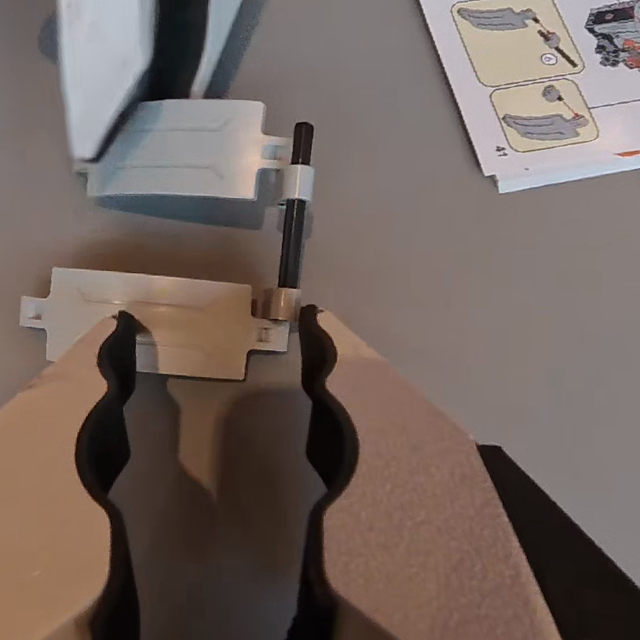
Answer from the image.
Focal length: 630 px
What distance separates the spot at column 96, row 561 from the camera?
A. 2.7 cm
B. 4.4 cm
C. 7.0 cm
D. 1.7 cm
C. 7.0 cm

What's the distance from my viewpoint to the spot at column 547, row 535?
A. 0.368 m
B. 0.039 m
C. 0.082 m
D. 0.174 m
C. 0.082 m

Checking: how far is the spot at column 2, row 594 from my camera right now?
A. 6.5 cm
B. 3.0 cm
A. 6.5 cm

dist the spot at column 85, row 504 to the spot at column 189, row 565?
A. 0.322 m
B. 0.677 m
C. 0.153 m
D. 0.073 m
D. 0.073 m

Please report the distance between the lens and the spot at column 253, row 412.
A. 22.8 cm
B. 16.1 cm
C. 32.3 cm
B. 16.1 cm

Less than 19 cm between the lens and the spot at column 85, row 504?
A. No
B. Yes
B. Yes

